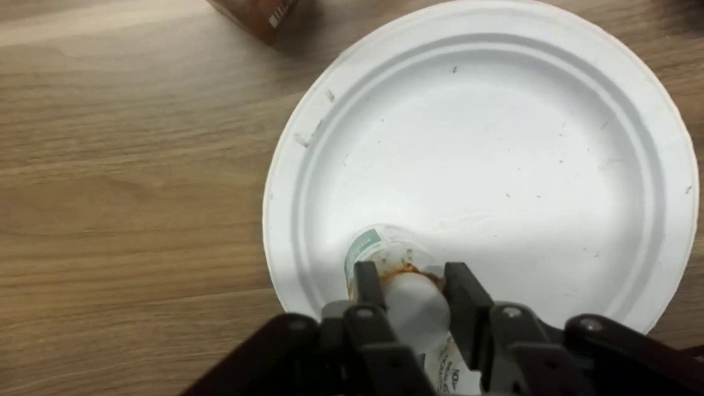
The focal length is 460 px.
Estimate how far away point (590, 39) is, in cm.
21.6
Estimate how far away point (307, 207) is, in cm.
24.7
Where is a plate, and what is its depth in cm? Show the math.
Location: (509, 145)
Edges: (274, 152), (698, 171)
Size in pixels = sqrt((698 - 274)^2 + (171 - 152)^2) = 424 px
Physical size ≈ 20.8 cm
Distance from the camera = focal length * physical size / size in pixels = 460 * 20.8 / 424 = 22.6 cm
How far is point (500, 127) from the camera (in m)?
0.244
